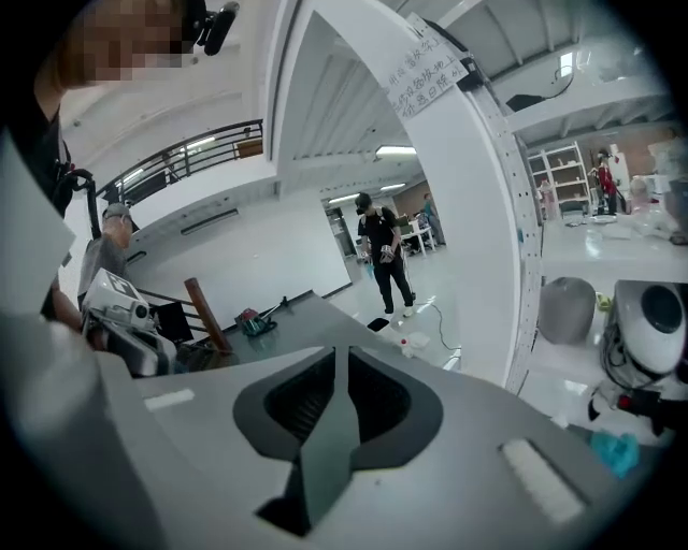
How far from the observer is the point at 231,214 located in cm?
282.3

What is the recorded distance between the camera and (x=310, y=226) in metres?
4.043

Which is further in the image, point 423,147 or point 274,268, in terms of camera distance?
point 274,268

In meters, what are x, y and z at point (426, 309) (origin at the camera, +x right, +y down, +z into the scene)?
(1.214, 0.592, 2.171)

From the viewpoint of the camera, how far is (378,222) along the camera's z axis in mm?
2002

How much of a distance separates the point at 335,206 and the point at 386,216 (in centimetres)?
319.3

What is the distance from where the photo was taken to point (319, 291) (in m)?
4.238

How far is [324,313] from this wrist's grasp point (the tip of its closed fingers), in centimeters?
256.3

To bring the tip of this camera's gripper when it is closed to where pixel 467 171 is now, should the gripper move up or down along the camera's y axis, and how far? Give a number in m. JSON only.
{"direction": "up", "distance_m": 0.339}

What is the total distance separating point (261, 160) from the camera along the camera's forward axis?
7.751 feet

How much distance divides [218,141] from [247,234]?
2.124m

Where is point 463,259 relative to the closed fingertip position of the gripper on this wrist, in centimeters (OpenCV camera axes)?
(41.8, -8.7, 36.9)

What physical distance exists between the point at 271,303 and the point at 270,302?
38 millimetres

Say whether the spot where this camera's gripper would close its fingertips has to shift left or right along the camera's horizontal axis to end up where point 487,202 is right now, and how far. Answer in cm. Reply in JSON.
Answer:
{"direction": "right", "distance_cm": 42.2}

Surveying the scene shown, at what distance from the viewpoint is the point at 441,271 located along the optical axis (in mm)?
3171

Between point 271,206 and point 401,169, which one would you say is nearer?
point 271,206

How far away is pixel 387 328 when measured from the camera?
5.672 ft

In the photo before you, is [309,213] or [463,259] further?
[309,213]

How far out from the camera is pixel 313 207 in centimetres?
406.9

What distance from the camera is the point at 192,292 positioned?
2.077m

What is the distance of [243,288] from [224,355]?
1.652 metres

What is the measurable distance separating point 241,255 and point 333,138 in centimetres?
310.7

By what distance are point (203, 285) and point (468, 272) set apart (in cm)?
443.0

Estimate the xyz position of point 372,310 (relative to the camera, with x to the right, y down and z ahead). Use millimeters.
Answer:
(517, 729, 2755)

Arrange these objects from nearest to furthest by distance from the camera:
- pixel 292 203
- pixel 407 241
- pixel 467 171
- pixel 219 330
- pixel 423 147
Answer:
pixel 467 171
pixel 423 147
pixel 219 330
pixel 292 203
pixel 407 241

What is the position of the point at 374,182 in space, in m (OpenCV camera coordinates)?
(0.980, -2.707, 4.605)

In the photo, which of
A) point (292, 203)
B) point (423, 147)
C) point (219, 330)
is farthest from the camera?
point (292, 203)
